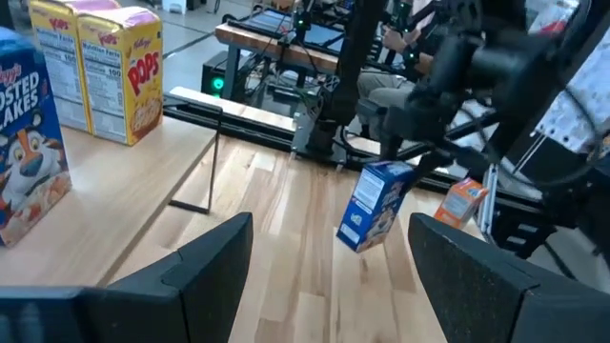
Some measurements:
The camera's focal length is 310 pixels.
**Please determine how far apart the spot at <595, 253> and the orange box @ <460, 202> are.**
280.6 cm.

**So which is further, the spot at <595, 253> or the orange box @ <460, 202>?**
The spot at <595, 253>.

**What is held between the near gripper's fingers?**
Nothing is held between the near gripper's fingers.

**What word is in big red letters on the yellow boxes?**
Pops

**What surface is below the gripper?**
It is a light wooden surface with a plank pattern.

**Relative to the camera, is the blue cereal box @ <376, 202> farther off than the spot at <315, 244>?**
No.

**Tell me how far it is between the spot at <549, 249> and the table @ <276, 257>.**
267.8 cm.

